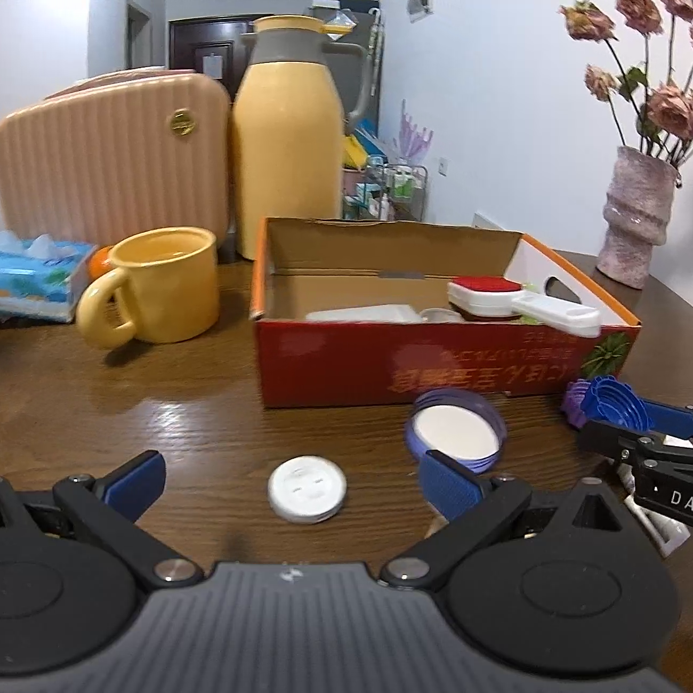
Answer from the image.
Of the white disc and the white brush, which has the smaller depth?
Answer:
white disc
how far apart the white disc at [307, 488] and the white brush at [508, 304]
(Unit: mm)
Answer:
216
